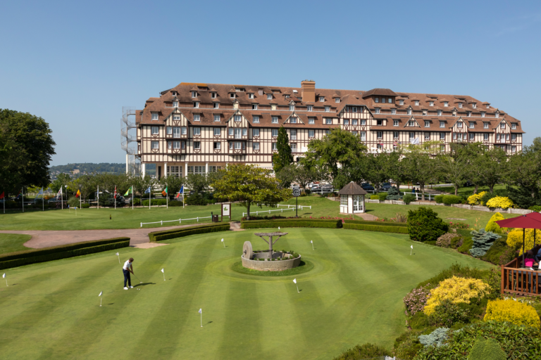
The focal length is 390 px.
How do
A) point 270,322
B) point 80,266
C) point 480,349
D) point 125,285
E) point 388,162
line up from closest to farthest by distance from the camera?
point 480,349 < point 270,322 < point 125,285 < point 80,266 < point 388,162

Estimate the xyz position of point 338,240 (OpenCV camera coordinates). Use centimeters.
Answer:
(591, 530, 3403)

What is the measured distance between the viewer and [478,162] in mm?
56688

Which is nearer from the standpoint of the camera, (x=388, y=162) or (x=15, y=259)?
(x=15, y=259)

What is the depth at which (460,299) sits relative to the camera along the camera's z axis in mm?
14656

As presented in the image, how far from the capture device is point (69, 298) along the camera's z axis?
19031 mm

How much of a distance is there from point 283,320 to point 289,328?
35.0 inches

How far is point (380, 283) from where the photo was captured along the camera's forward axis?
852 inches

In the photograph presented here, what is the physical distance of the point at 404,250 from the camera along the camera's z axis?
2984cm

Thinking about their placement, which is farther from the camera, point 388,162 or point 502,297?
point 388,162

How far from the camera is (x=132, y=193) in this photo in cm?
6488

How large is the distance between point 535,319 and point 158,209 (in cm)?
5914

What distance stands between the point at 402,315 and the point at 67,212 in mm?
56736

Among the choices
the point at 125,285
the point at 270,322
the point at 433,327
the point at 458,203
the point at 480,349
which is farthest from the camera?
the point at 458,203

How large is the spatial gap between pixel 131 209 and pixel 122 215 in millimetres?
6484

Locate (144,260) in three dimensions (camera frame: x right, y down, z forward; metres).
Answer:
(-8.87, 5.66, 27.44)

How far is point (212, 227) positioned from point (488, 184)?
38.5 m

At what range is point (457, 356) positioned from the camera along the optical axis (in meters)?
10.3

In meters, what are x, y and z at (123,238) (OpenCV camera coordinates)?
(-12.88, 5.16, 34.31)

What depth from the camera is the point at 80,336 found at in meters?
14.7

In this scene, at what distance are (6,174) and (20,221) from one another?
15.1 m

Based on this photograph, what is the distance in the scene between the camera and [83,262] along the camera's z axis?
27.6 m

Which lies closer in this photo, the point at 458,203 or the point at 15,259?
the point at 15,259
